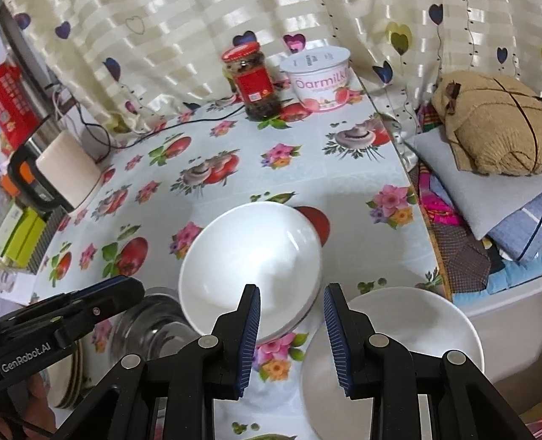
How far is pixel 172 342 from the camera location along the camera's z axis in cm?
23.7

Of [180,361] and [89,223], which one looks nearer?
[180,361]

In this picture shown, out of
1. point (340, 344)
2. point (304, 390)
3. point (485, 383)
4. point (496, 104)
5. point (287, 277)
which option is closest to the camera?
point (485, 383)

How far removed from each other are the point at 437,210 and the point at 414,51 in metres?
0.340

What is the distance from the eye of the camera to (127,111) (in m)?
0.580

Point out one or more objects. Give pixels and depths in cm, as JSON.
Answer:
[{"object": "white yogurt tub", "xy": [322, 78], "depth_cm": 34.2}]

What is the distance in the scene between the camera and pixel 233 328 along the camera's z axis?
8.6 cm

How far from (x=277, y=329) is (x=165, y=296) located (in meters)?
0.134

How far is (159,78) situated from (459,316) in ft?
2.048

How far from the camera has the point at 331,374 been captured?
0.454 ft

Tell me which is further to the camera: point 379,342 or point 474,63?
point 474,63

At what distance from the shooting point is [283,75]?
492 millimetres

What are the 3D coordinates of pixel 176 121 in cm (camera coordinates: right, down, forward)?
(-23.9, -24.6, 58.8)

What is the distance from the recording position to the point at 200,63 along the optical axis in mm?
475

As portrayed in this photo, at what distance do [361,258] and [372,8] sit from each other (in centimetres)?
42.9

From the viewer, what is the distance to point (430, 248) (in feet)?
0.652

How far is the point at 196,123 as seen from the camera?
532mm

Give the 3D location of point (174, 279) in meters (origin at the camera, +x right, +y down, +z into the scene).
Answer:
(-0.114, 0.070, 0.287)
